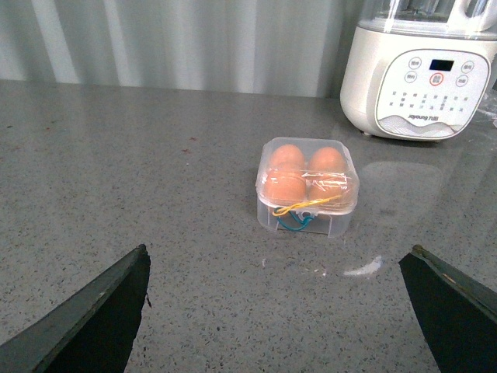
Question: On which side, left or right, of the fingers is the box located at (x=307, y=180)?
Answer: right

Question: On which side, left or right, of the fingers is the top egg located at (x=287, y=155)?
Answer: right

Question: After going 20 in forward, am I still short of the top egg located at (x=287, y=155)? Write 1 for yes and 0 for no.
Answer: 0

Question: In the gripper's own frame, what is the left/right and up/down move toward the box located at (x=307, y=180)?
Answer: 49 mm to the right and 72 mm down

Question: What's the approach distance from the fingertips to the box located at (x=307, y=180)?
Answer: roughly 187 mm

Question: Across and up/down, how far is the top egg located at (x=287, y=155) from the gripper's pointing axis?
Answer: 35 mm to the right and 65 mm down

